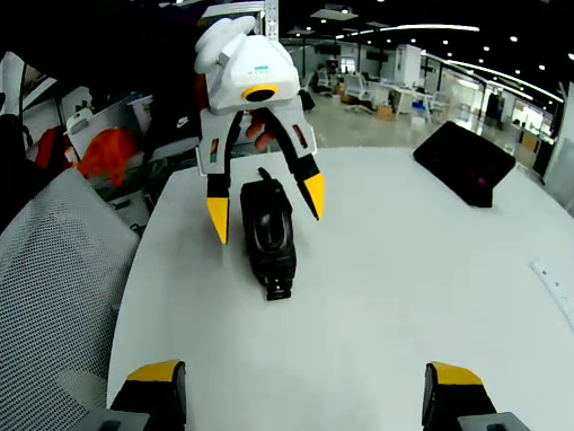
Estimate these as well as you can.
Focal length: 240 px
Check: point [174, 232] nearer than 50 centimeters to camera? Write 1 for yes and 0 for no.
1
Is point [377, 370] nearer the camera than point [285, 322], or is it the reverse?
I'd say point [377, 370].
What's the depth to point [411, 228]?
Maybe 29.6 centimeters.
